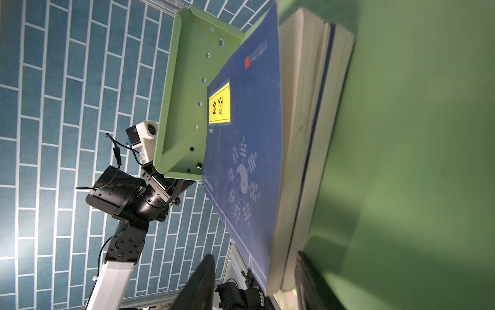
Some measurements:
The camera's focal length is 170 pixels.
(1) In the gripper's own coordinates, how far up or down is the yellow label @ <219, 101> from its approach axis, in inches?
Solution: Up by 2.3 in
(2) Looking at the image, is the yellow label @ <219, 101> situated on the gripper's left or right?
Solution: Left
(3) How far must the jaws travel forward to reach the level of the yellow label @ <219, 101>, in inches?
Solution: 5.0 in
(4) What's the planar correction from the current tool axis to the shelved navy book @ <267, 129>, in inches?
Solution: Right by 0.4 in, up by 2.4 in
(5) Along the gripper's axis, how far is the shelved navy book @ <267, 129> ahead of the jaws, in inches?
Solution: 1.1 in
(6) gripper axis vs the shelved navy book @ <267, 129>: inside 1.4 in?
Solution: No
